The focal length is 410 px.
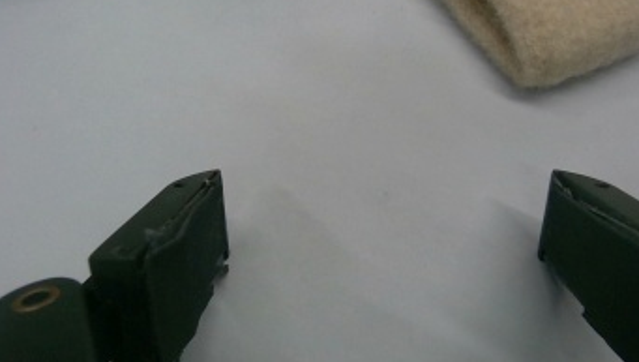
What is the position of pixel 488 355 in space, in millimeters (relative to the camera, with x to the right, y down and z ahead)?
(40, 42, 95)

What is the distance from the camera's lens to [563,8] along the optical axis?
0.377ft

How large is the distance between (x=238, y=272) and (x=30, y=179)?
7.0cm

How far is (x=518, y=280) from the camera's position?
3.94 inches

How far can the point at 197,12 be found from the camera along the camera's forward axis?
0.15 m

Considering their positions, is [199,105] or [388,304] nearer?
[388,304]

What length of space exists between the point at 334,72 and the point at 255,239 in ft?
0.20

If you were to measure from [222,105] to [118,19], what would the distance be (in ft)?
0.19

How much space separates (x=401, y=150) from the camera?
4.77 inches

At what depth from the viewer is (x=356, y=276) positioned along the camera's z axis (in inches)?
4.16

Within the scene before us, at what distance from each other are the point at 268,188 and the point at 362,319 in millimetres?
44

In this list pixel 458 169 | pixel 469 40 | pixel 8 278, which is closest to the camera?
pixel 8 278

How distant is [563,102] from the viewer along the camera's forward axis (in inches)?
4.92

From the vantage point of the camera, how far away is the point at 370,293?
0.339 ft

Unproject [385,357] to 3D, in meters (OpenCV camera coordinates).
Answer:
(0.016, 0.042, 0.097)

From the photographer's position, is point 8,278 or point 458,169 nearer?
point 8,278

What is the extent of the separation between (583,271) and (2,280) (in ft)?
0.40

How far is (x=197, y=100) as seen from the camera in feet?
0.44

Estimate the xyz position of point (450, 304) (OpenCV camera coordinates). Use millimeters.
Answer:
(33, 31, 101)

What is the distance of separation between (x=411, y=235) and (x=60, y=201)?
99 millimetres

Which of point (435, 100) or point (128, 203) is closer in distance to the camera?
point (128, 203)

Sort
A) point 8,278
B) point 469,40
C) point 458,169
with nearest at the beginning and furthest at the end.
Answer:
point 8,278, point 458,169, point 469,40

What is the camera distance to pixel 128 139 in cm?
12.9
